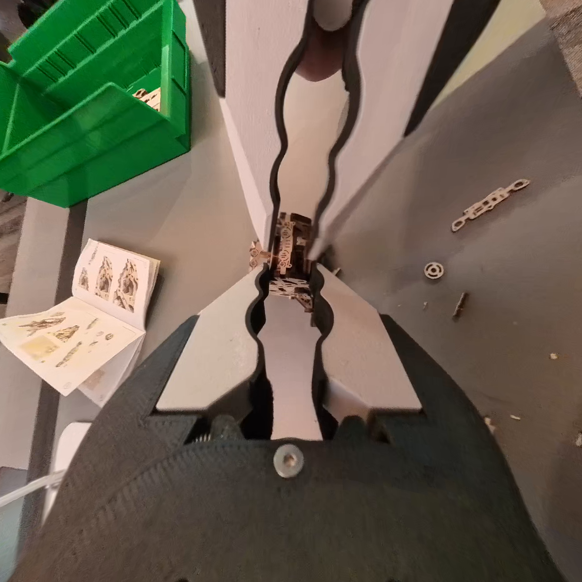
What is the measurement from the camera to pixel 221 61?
0.263 feet

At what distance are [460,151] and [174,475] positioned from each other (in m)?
0.267

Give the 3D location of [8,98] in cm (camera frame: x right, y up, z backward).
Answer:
(-42.6, 28.9, -36.7)

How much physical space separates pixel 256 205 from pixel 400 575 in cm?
11.2

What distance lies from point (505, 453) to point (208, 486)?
199 mm

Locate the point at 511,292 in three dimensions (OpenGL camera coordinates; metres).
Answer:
(0.153, -0.001, -0.169)

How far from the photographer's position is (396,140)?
0.092 m

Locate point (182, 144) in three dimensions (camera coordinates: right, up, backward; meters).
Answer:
(-0.137, 0.186, -0.310)

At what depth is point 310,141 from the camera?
25.5 cm

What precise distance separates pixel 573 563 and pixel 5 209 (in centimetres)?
338.4

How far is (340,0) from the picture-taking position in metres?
0.090

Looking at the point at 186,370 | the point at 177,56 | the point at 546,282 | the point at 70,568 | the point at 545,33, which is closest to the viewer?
the point at 70,568

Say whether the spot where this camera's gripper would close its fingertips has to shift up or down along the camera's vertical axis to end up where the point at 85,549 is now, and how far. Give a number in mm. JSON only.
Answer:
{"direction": "down", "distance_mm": 57}

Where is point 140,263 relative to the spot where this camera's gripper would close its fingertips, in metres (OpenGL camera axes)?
(-0.173, 0.016, -0.130)

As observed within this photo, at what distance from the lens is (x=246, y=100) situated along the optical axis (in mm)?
86

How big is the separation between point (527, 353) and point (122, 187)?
0.493m

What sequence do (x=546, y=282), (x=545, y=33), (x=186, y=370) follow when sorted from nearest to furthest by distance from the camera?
(x=186, y=370) < (x=546, y=282) < (x=545, y=33)

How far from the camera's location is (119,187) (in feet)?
1.196

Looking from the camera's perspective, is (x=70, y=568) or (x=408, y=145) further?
(x=408, y=145)

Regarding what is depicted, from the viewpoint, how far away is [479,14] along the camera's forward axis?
0.240ft

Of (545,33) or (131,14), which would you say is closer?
(545,33)

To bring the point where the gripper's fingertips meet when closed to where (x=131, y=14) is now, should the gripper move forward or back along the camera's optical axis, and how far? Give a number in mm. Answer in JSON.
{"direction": "forward", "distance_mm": 175}

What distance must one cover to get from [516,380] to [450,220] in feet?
0.396

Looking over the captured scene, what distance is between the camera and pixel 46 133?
0.264 metres

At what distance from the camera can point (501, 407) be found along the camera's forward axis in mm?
160

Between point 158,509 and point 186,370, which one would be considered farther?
point 186,370

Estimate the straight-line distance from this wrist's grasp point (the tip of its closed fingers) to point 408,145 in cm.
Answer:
16.6
